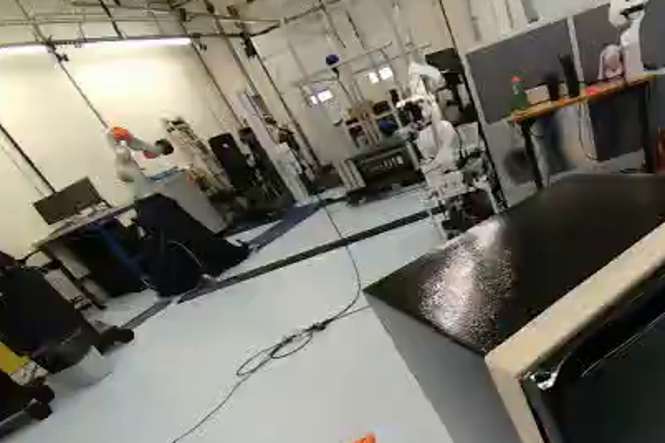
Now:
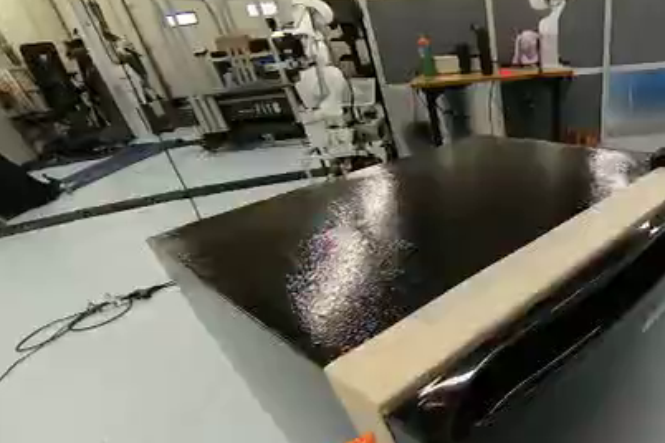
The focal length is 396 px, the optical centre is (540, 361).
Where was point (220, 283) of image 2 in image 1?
[416, 312]
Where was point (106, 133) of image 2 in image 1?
[275, 200]
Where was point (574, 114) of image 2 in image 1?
[663, 114]
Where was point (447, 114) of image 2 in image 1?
[540, 140]
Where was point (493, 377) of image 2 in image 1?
[582, 354]
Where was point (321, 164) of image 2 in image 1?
[439, 203]
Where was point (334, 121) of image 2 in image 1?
[448, 166]
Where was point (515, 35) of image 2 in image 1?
[599, 51]
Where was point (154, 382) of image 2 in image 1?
[333, 393]
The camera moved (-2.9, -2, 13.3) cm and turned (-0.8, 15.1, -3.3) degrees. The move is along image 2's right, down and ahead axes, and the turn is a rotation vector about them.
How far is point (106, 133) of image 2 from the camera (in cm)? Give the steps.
Same point in image 1: (275, 200)
Lens distortion: too large to triangulate
Depth by eye ~ 497.5 cm
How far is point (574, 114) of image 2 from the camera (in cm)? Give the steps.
Same point in image 1: (663, 114)
Lens distortion: small
Corrected for the turn = (663, 114) rotated by (0.8, -15.1, 3.3) degrees = (569, 123)
Shift in y = 123 - 114 = 9 px, too small to triangulate
Depth by eye ~ 332.0 cm
